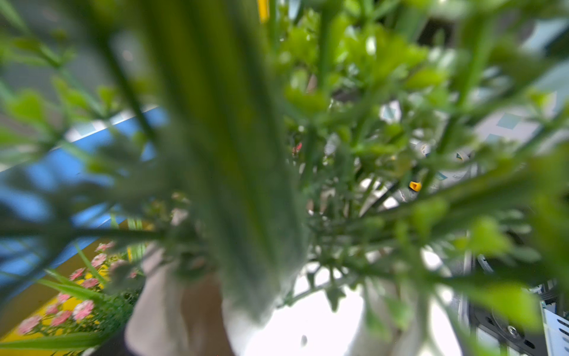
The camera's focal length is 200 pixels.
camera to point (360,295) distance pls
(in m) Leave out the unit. 0.079
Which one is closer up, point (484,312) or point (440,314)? point (440,314)
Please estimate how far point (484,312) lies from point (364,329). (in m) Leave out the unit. 0.303
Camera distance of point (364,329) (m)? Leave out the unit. 0.076
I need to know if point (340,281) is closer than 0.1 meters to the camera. Yes.
